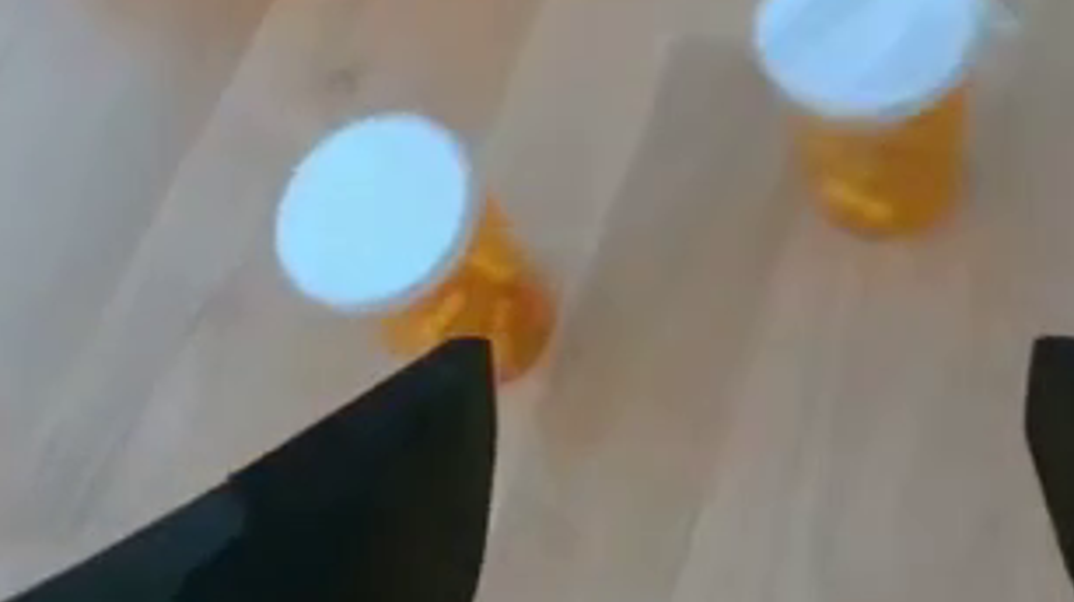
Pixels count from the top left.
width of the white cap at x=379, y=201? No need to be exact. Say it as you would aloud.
Four centimetres.
